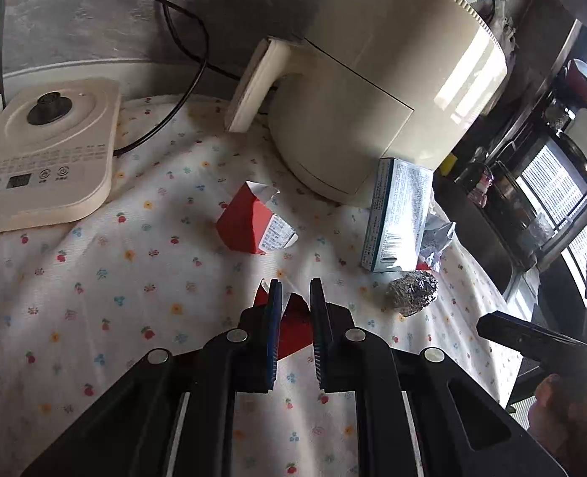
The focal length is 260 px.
[request] What depth does the camera see the surface at 363,123 at in cm?
[reply] 20.3 centimeters
[request] what is distance of the surface at 172,68 to the camera
(Unit: cm)
[reply] 26.6 centimeters
[request] What is the distance between the camera and the surface at 386,48 in cm?
[reply] 15.7 centimeters
[request] In this image, which is closer: the surface at 257,162 or the surface at 200,390?
[reply] the surface at 200,390
